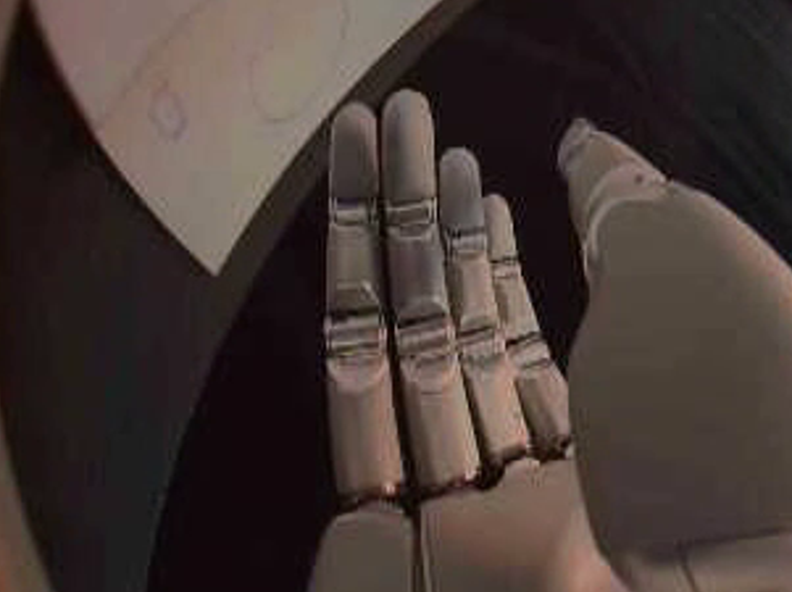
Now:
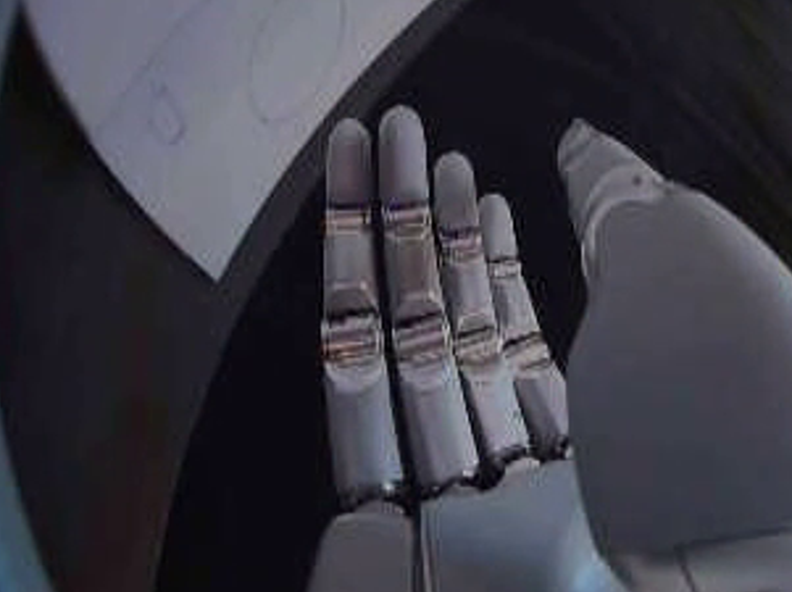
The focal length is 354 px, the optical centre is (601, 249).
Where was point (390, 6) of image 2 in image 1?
[393, 8]
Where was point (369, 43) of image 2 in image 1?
[371, 45]
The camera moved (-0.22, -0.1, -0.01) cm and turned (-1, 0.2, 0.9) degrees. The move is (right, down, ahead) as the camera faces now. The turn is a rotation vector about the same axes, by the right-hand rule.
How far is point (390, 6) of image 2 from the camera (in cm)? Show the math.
Match in image 1: (393, 8)
Lens distortion: too large to triangulate
Estimated depth ≈ 18.3 cm
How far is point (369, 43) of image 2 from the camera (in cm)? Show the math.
Match in image 1: (371, 45)
Lens distortion: too large to triangulate
Estimated depth ≈ 18.2 cm
